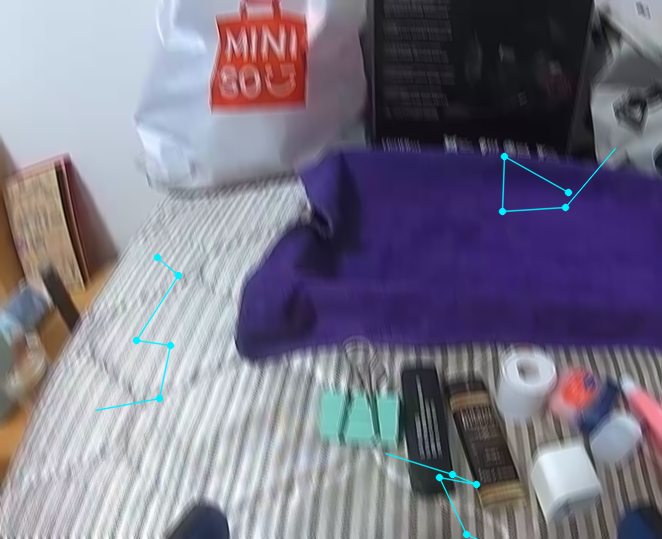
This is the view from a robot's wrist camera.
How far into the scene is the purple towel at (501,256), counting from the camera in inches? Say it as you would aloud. thirteen inches
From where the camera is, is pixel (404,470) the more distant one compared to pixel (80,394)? nope
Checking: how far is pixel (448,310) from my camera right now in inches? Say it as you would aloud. ten inches
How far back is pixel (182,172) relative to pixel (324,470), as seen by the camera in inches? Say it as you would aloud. nine inches
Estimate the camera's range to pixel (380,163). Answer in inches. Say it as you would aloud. seventeen inches
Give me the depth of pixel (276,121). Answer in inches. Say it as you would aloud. sixteen inches
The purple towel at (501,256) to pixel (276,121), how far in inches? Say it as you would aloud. nine inches
